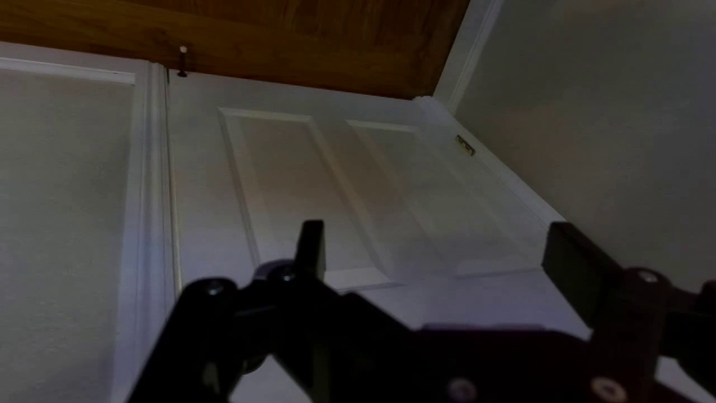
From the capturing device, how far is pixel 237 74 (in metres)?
1.238

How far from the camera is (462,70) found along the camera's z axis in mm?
1431

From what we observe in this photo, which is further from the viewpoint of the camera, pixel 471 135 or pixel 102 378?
pixel 471 135

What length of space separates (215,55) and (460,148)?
2.566 ft

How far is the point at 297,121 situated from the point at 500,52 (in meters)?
0.681

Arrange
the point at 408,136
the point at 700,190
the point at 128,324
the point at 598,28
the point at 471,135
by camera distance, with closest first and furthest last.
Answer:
the point at 128,324 < the point at 700,190 < the point at 598,28 < the point at 408,136 < the point at 471,135

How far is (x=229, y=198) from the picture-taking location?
2.515 feet

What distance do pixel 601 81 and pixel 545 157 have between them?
0.736ft

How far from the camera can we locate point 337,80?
137.7 cm

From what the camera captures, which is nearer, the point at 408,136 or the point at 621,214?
the point at 621,214

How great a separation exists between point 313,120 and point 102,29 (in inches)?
22.55

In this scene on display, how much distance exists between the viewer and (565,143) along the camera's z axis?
1067 mm

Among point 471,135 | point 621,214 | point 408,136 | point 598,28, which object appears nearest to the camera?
point 621,214

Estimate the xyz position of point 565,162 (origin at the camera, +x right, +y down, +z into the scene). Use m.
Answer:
(0.531, -0.105, 1.065)

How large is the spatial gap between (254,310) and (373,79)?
139.9 cm

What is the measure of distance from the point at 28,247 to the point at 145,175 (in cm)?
21.9

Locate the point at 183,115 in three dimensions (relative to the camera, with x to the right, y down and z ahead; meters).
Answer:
(-0.419, -0.208, 0.973)

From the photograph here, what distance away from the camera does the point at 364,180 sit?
96.4 cm

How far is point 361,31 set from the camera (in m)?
1.307

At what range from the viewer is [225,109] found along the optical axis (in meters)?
1.056

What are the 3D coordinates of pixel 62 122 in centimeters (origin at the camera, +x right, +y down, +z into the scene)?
(-58.7, -15.7, 80.9)

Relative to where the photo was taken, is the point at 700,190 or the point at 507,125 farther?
the point at 507,125

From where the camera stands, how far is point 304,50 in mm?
1272
